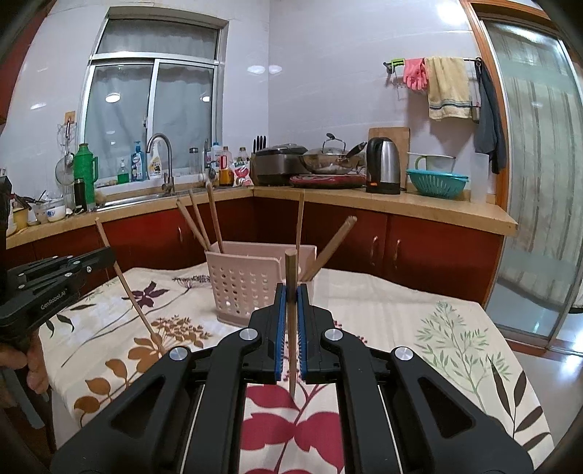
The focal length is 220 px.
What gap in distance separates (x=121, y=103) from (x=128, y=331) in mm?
1663

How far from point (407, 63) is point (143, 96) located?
175.8cm

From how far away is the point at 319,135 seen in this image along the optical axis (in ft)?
4.78

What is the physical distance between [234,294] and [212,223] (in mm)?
719

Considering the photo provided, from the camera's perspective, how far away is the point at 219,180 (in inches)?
56.46

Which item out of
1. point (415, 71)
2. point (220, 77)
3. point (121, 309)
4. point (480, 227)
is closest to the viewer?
point (121, 309)

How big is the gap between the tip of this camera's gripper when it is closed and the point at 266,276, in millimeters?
223

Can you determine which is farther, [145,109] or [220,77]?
[220,77]

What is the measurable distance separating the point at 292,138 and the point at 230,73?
2.560ft

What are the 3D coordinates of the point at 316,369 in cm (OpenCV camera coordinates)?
(0.8, 4.5, 6.6)

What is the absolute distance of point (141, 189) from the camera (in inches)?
47.00

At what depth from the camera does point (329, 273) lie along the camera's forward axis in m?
0.64

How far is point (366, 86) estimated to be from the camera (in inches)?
43.75

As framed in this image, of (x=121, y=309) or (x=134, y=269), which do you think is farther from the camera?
(x=134, y=269)

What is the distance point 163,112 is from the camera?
4.330 feet

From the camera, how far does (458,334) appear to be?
30.9 centimetres

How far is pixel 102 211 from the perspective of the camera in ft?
2.08

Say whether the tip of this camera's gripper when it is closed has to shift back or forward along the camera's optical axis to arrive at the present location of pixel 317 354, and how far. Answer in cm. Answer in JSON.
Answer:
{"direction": "back", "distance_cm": 5.7}

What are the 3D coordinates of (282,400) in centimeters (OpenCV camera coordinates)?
(-1.2, 21.7, 23.7)

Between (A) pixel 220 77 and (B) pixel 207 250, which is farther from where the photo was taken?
(A) pixel 220 77

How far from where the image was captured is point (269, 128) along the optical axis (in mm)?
1794

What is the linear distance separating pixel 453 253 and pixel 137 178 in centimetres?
164.3

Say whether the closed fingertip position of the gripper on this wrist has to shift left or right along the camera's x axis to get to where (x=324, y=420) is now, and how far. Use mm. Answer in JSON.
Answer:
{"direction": "right", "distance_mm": 38}

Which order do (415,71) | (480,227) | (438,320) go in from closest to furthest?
(438,320)
(480,227)
(415,71)

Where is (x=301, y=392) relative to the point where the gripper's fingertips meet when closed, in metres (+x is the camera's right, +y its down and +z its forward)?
(0.012, 0.177, 0.121)

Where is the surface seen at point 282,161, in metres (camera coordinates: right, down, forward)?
(-0.050, -0.406, 1.197)

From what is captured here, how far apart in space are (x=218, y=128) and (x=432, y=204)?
157.2 cm
